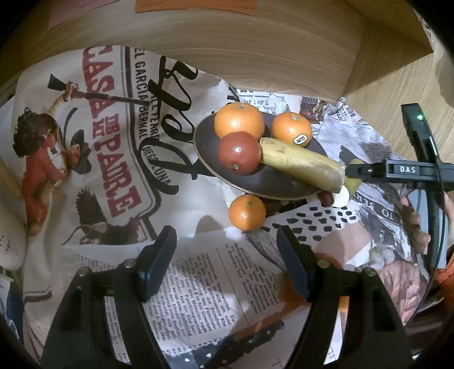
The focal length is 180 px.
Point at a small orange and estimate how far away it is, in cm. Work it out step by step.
Pixel: (247, 212)
Edges: (228, 213), (266, 213)
Size in pixels = 266 - 228 = 38 px
Real size ≈ 3.4 cm
Distance from the camera = focal length × real size / size in pixels = 180 × 3.4 / 38 = 16.1 cm
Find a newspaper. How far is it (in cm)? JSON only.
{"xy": [199, 272], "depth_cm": 13.0}
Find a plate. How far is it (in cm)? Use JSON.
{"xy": [210, 159], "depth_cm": 19.6}
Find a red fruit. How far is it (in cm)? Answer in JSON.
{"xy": [239, 152], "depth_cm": 16.9}
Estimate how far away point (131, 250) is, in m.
0.130
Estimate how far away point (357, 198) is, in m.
0.207
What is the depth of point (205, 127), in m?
0.234
